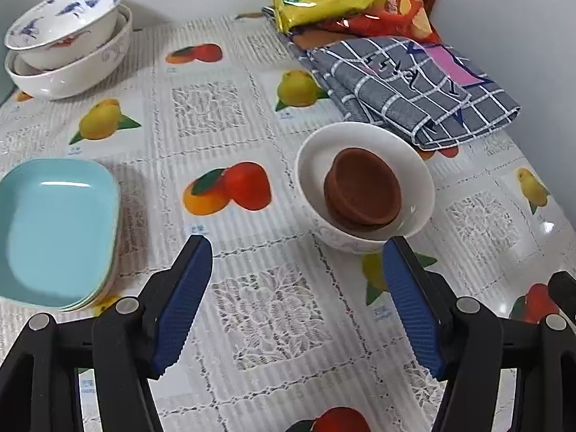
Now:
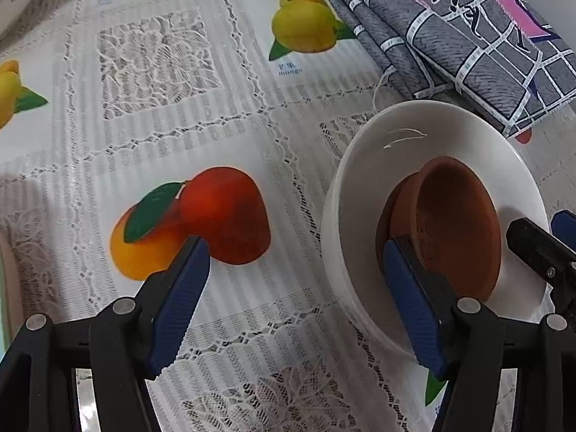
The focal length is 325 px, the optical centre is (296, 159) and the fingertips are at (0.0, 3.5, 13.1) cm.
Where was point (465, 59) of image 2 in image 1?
[386, 102]
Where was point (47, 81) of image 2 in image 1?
[140, 114]
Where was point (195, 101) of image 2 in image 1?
[232, 131]
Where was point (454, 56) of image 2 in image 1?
[380, 101]
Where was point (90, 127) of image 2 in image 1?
[170, 140]
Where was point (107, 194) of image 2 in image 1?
[181, 173]
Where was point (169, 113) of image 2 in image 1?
[217, 136]
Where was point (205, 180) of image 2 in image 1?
[238, 168]
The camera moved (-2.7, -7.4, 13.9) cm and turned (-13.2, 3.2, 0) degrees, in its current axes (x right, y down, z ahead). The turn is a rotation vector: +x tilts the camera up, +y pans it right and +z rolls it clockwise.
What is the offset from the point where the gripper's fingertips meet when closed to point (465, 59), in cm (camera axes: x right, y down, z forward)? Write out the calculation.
In image 1: (386, 102)
Lens distortion: too large to triangulate
Depth by eye: about 17.3 cm
Right of the camera: about 10.3 cm
Down from the camera: about -6.1 cm
From the fingertips = (right, down, depth) - fingertips = (10.3, -6.1, 17.3) - (0.0, 3.5, 13.1) = (10.3, -9.6, 4.2) cm
Would closing now pinch that exact spot? no
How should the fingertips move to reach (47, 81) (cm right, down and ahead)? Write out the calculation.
In image 1: (140, 114)
Lens distortion: too large to triangulate
Depth by eye: about 17.1 cm
Right of the camera: about -17.3 cm
Down from the camera: about -5.4 cm
From the fingertips = (right, down, depth) - fingertips = (-17.3, -5.4, 17.1) - (0.0, 3.5, 13.1) = (-17.3, -8.9, 4.0) cm
Would closing now pinch that exact spot? no
